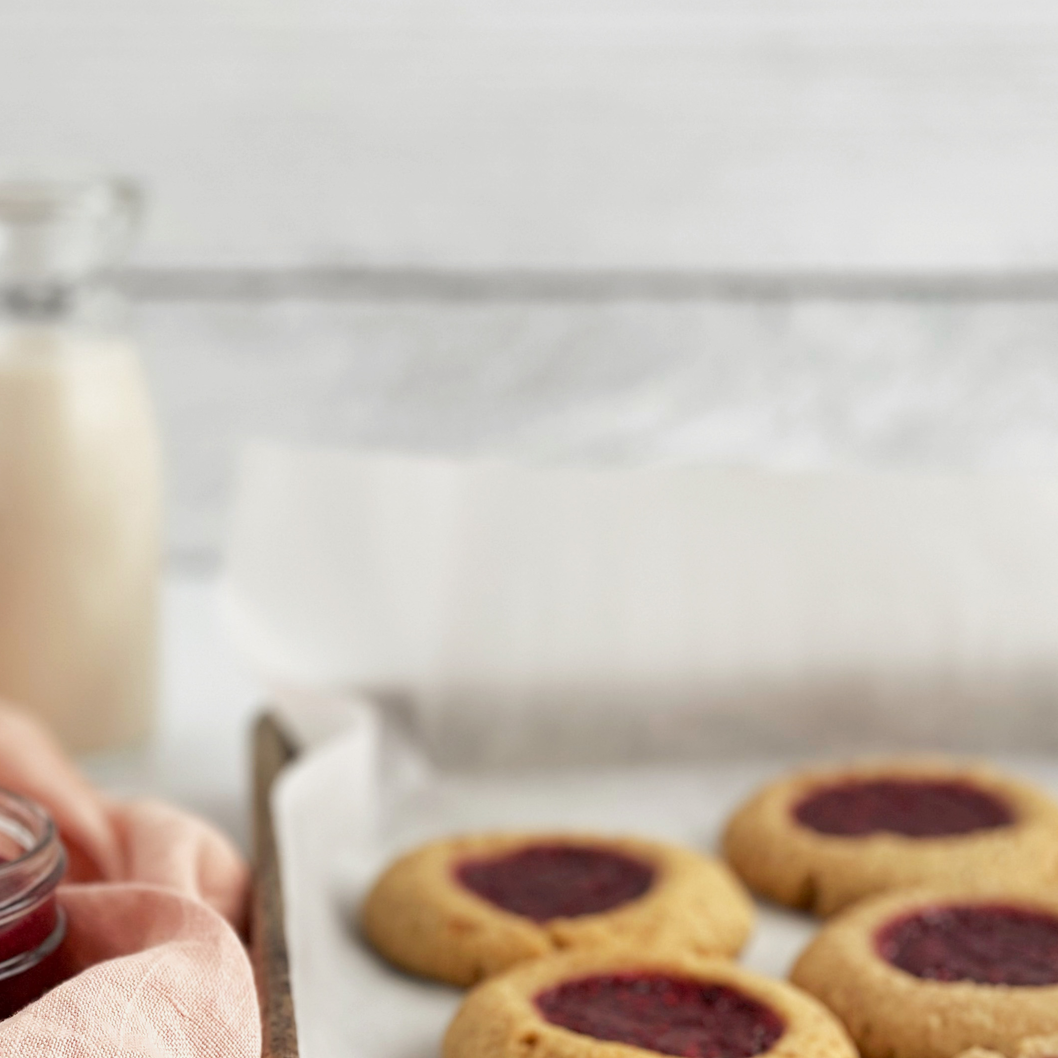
The glass jar at (41, 454) is at a depth of 64.2 cm.
